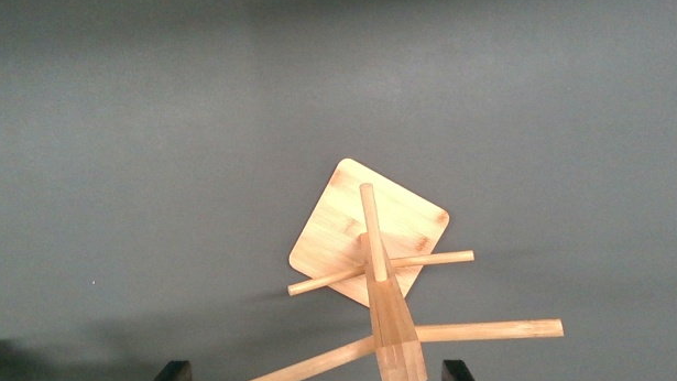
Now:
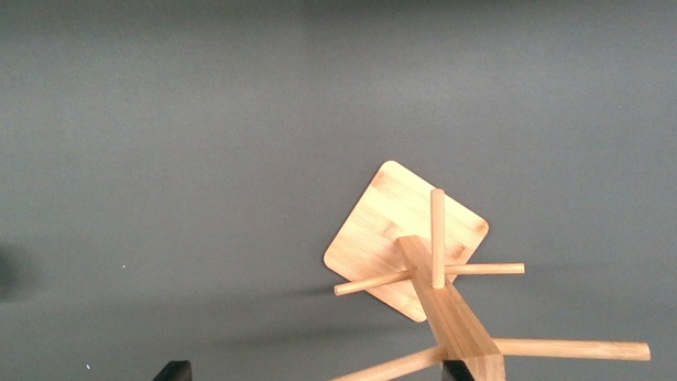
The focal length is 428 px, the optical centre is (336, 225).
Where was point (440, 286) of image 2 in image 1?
[383, 279]
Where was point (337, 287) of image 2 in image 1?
[290, 287]
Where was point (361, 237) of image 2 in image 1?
[324, 236]
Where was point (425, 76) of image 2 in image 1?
[374, 72]
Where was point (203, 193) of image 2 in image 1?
[165, 204]
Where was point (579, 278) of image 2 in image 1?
[544, 261]
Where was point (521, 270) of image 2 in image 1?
[470, 257]
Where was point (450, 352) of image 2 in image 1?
[374, 343]
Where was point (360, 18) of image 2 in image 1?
[305, 20]
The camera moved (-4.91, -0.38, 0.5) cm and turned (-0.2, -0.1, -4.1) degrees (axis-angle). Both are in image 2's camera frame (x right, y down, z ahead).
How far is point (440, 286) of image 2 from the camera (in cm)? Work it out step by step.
Match in image 1: (383, 279)
Lens distortion: small
Corrected for the turn = (383, 279) rotated by (0.2, 0.1, 4.1) degrees = (380, 281)
Disparity in x = 380 − 440 = -60 px
Pixels from centre = 380 − 336 = 44 px
Depth = (focal length × move right − pixels from centre × move ahead) / disparity = (428 × (-4.91) − 44 × 0.5) / (-60) = (-2101.48 − 22) / (-60) = -2123.48 / (-60) = 35.4 cm
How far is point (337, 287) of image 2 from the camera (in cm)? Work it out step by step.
Match in image 1: (290, 287)
Lens distortion: small
Corrected for the turn = (290, 287) rotated by (0.2, 0.1, 4.1) degrees = (287, 282)
Disparity in x = 287 − 337 = -50 px
Pixels from centre = 287 − 336 = -49 px
Depth = (focal length × move right − pixels from centre × move ahead) / disparity = (428 × (-4.91) − (-49) × 0.5) / (-50) = (-2101.48 − (-24.5)) / (-50) = -2076.98 / (-50) = 41.5 cm
